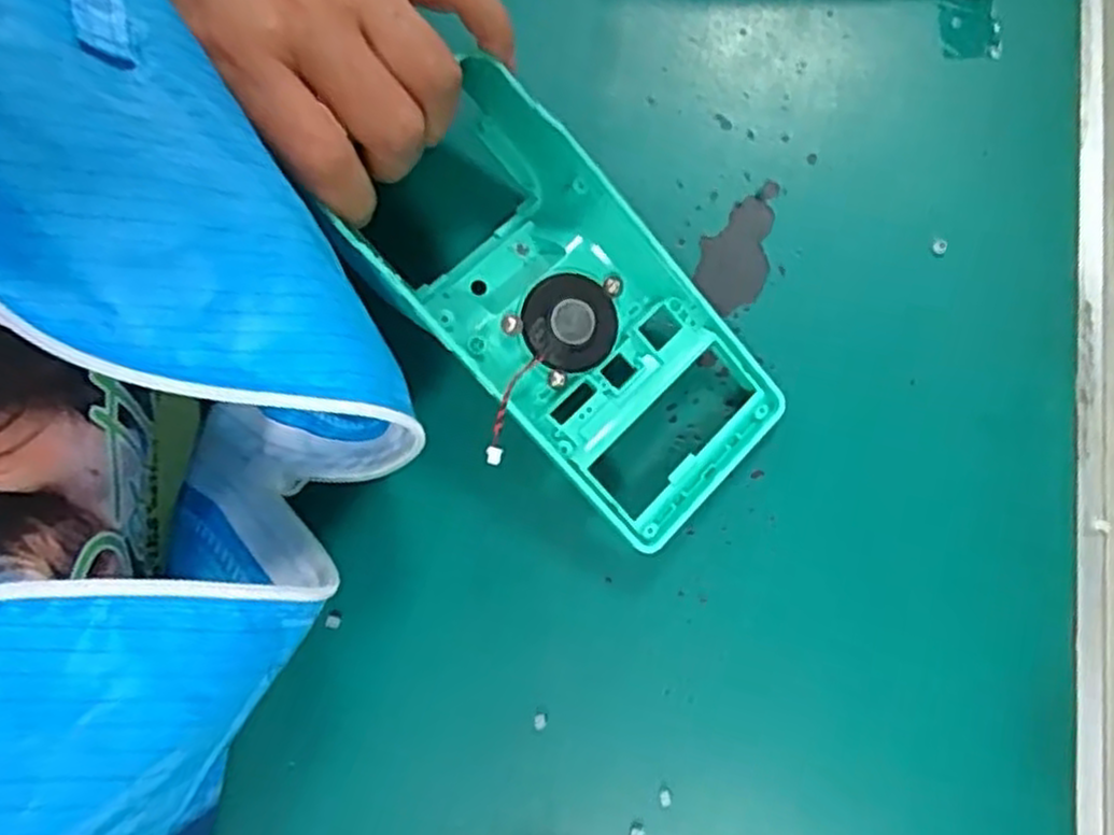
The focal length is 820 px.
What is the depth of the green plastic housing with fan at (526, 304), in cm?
28.7
